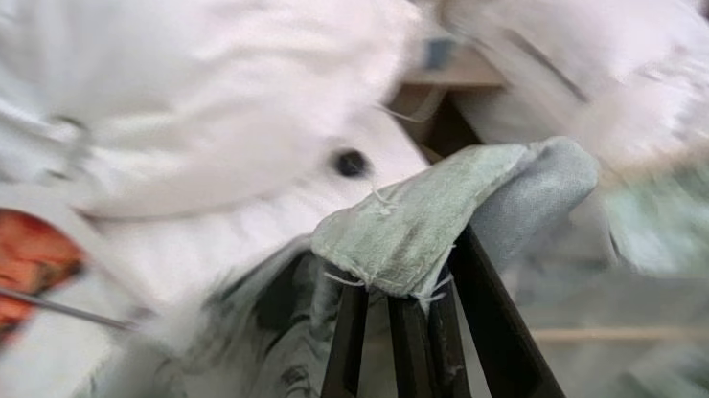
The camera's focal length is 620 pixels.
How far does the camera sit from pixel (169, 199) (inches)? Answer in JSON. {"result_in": 32.9}
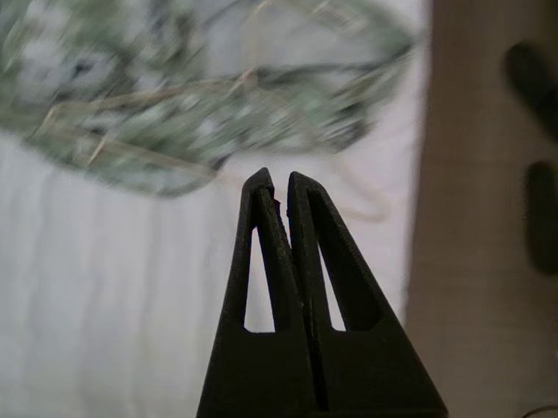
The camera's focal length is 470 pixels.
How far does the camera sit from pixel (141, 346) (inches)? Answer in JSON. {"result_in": 20.9}
